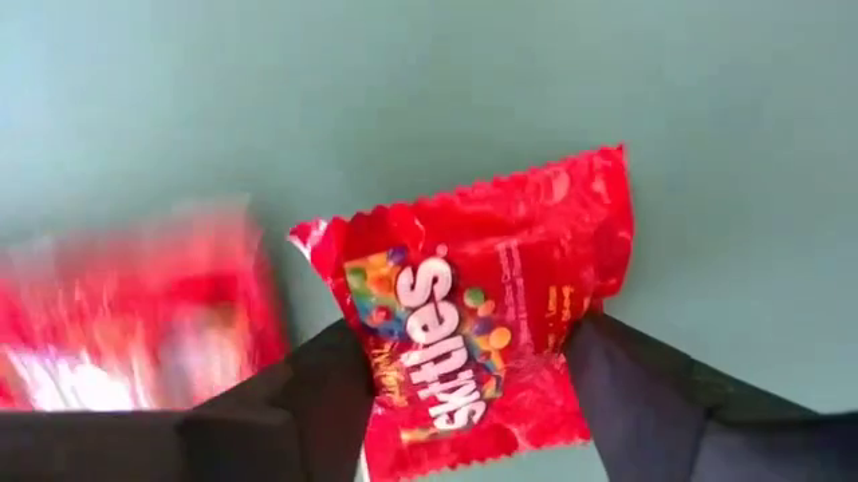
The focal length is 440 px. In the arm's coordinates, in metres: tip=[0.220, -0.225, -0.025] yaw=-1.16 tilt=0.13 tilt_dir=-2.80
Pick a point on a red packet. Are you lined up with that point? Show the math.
Red packet: at (465, 272)
Going straight down, the gripper lands at: (472, 321)
Error right in the picture ≈ -0.003 m
Error up in the picture ≈ 0.023 m
Picture right, in the arm's axes = (cos(yaw), sin(yaw)) = (cos(-1.16), sin(-1.16)) = (0.399, -0.917)
Picture up, in the arm's axes = (-sin(yaw), cos(yaw)) = (0.917, 0.399)
Move = error right * picture right + error up * picture up = -0.003 * (0.399, -0.917) + 0.023 * (0.917, 0.399) = (0.020, 0.012) m
Goal = tip + move = (0.220, -0.225) + (0.020, 0.012) = (0.240, -0.213) m
Length of the move = sqrt(0.020^2 + 0.012^2) = 0.023 m
Lined up (within 0.02 m)? 0.023 >= 0.02, so no
